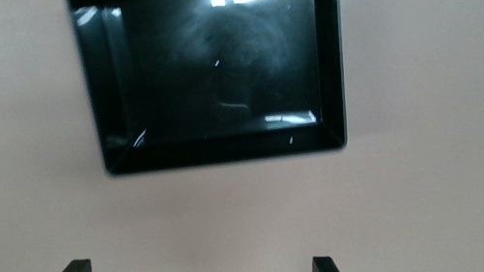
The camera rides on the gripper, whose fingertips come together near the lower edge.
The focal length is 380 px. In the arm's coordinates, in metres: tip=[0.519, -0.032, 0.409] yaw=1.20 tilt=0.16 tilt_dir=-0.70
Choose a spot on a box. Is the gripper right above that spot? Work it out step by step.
Box: at (331, 60)
Going straight down, the gripper lands at: (232, 93)
Offset right in the picture ≈ 0.132 m
Offset up in the picture ≈ 0.056 m
Picture right, in the arm's axes = (cos(yaw), sin(yaw)) = (cos(1.20), sin(1.20)) = (0.362, 0.932)
Picture up, in the arm's axes = (-sin(yaw), cos(yaw)) = (-0.932, 0.362)
Move = offset right * picture right + offset up * picture up = 0.132 * (0.362, 0.932) + 0.056 * (-0.932, 0.362) = (-0.004, 0.143) m
New position = tip + move = (0.519, -0.032) + (-0.004, 0.143) = (0.515, 0.111) m
Length of the move = sqrt((-0.004)^2 + 0.143^2) = 0.143 m
Lined up (within 0.02 m)? 0.143 >= 0.02, so no
